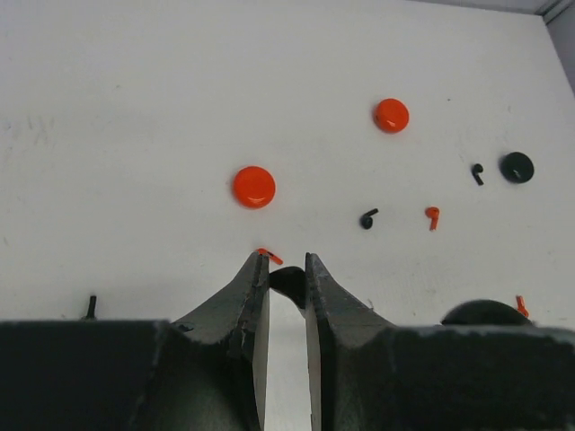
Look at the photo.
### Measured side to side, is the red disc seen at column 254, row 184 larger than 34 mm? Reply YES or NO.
YES

